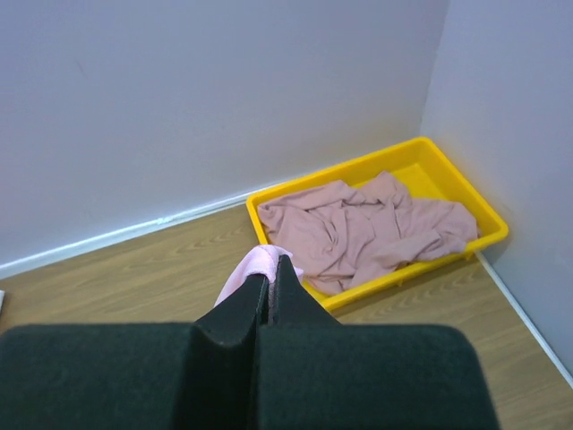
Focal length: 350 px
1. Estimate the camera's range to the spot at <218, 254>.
about 64.7 cm
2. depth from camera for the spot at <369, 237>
about 60.3 cm
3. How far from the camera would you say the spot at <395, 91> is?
about 63.2 cm
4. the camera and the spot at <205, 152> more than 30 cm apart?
yes
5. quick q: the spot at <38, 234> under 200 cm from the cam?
yes
